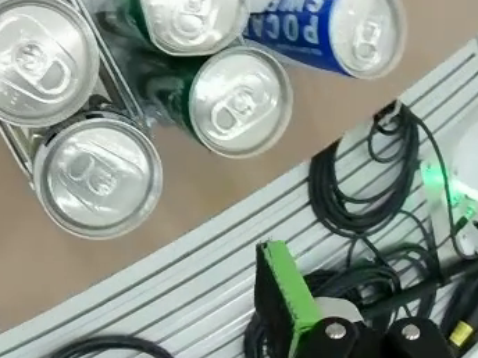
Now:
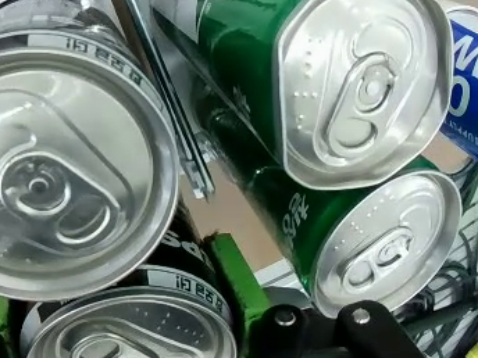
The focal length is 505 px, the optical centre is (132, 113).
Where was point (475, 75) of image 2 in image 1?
[299, 10]
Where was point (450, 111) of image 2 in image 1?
[291, 40]
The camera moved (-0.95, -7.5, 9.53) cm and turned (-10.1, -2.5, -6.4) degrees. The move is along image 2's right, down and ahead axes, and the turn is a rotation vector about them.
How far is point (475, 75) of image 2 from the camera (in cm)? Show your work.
Same point in image 1: (299, 10)
Lens distortion: too large to triangulate
Depth by eye ≈ 14.6 cm
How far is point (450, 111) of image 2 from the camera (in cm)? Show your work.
Same point in image 1: (291, 40)
Lens distortion: too large to triangulate
Depth by eye ≈ 15.8 cm
